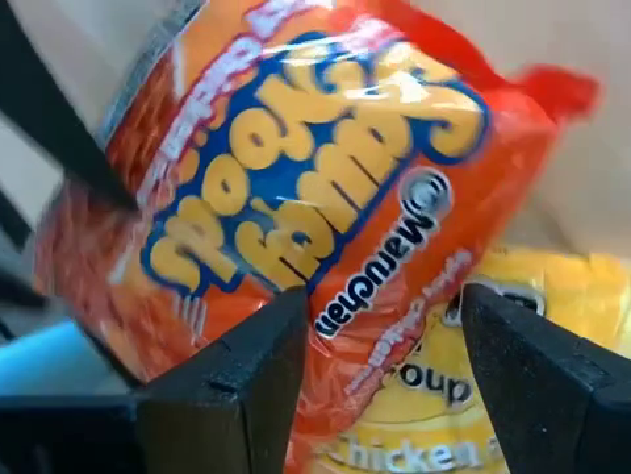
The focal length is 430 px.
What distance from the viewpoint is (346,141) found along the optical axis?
0.310ft

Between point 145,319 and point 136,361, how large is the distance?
0.013 meters

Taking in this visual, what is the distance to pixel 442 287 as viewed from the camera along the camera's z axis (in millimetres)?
98

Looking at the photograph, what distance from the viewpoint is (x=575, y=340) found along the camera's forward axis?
71mm

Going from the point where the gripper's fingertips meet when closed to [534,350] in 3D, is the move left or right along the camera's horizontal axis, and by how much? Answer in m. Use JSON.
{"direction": "right", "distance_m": 0.018}

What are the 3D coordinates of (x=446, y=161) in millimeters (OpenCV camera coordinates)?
(28, -16, 90)

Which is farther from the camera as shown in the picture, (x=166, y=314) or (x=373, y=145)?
(x=166, y=314)

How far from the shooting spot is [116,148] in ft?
0.391

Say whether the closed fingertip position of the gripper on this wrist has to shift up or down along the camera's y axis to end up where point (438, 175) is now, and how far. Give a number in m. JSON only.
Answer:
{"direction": "up", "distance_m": 0.032}

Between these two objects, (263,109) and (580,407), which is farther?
(263,109)

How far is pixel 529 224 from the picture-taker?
11.7cm

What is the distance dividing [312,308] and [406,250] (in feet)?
0.086

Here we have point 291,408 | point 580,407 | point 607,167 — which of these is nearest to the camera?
point 580,407

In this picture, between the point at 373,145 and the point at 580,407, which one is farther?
the point at 373,145

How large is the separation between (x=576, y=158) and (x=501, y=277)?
3.8cm

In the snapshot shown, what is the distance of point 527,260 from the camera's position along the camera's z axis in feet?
0.352

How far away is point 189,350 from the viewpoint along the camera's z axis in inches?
4.44

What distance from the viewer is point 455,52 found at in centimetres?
9.5

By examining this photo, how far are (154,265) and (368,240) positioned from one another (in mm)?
56

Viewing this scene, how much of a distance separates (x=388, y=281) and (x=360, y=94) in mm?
42

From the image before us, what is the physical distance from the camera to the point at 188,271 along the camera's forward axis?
0.361 feet

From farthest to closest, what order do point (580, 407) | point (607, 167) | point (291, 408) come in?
point (607, 167) > point (291, 408) > point (580, 407)

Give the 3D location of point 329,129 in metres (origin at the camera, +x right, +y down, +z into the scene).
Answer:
(0.003, -0.024, 0.096)

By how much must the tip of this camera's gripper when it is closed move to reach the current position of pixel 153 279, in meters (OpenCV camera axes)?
(-0.062, -0.008, 0.006)

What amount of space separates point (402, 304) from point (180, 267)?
0.056 m

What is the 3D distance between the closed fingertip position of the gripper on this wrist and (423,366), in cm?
1.9

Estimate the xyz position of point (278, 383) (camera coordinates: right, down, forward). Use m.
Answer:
(-0.006, 0.025, 0.074)
